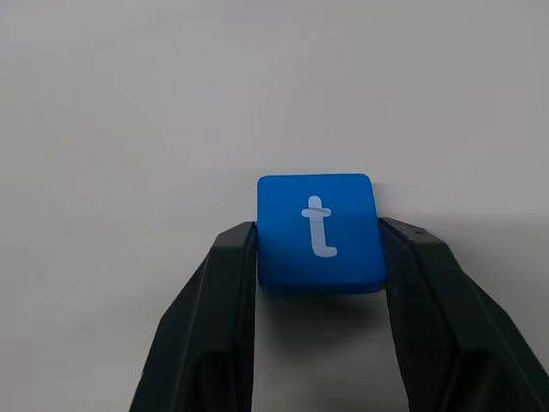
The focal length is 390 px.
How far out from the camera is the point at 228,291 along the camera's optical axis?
6.7 centimetres

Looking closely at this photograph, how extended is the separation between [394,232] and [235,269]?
3.8cm

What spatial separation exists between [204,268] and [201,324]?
13 millimetres

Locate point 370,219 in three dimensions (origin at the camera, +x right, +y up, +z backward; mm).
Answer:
(25, -3, -98)

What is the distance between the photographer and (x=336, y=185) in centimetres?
10.4

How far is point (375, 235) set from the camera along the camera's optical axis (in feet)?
0.314

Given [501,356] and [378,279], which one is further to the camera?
[378,279]

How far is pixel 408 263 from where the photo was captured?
7.5cm

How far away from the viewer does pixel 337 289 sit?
0.300 feet

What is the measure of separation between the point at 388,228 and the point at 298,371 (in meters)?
0.043

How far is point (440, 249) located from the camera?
0.074 meters

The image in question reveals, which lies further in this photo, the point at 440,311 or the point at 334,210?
the point at 334,210

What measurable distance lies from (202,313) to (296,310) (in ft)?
0.168

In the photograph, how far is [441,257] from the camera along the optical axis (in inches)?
2.83

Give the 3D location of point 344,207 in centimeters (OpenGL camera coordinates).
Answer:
(1.8, 0.0, -10.0)

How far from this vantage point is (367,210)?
10.0 centimetres

